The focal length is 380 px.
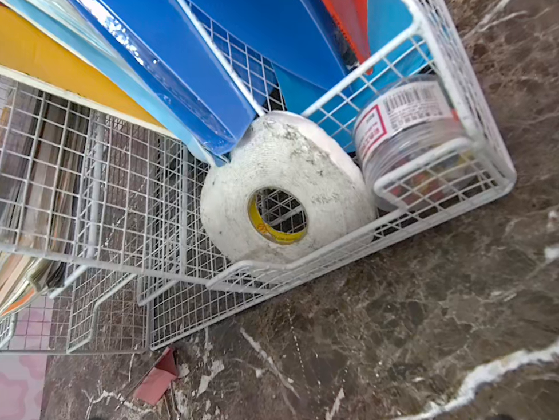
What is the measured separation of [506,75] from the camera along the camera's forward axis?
0.22 m

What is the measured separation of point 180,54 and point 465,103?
145 millimetres

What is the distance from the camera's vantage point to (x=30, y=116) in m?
0.22

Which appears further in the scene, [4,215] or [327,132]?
[327,132]

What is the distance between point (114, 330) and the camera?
1.771 ft

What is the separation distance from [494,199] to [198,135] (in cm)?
16.7

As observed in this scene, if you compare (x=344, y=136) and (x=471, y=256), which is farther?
(x=344, y=136)

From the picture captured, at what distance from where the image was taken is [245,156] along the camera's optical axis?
0.23m

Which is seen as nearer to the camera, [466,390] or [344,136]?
[466,390]

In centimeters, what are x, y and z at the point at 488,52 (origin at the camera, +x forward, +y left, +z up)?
(22.6, -12.5, 8.7)

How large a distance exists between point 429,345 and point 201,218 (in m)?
0.17

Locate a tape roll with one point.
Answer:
(284, 188)

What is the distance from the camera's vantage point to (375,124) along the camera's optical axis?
19.7 cm

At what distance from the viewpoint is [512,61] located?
21.5 cm

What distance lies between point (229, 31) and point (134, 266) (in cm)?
13.9

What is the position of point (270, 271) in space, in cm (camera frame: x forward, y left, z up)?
(26.1, 0.6, -4.0)

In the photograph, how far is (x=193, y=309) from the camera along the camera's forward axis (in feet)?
1.31

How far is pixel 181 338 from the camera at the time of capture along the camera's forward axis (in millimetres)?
407
